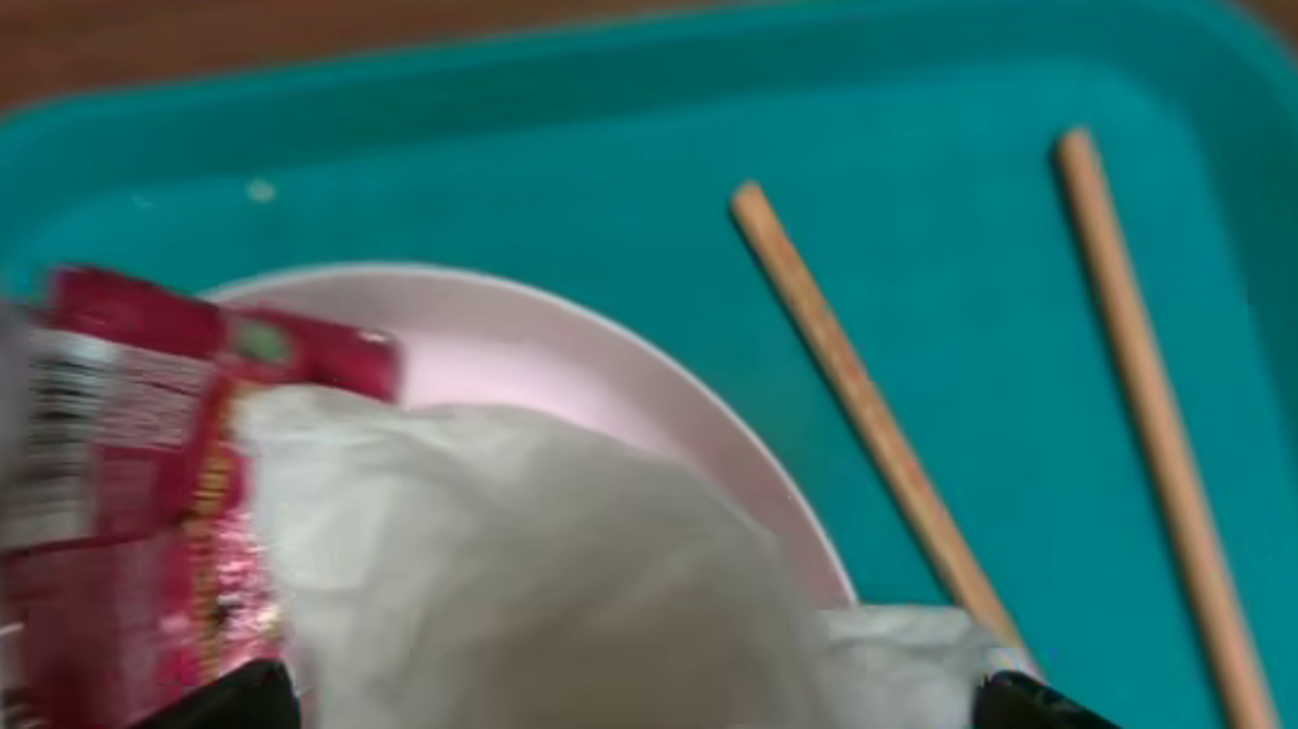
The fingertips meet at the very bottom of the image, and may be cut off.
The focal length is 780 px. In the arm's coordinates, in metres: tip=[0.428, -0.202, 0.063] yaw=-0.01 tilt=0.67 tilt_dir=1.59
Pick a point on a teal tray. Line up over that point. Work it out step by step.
Teal tray: at (534, 158)
Where the gripper would land: (639, 677)
Error right in the picture ≈ -0.026 m
Error up in the picture ≈ 0.111 m
Picture right, in the arm's axes = (cos(yaw), sin(yaw)) = (cos(-0.01), sin(-0.01)) = (1.000, -0.010)
Picture up, in the arm's axes = (-sin(yaw), cos(yaw)) = (0.010, 1.000)
Move = error right × picture right + error up × picture up = -0.026 × (1.000, -0.010) + 0.111 × (0.010, 1.000) = (-0.025, 0.111) m
Goal = tip + move = (0.428, -0.202) + (-0.025, 0.111) = (0.403, -0.091) m
Distance to move = √((-0.025)² + 0.111²) = 0.114 m
Lined up to begin with (within 0.02 m)? 0.114 ≥ 0.02, so no
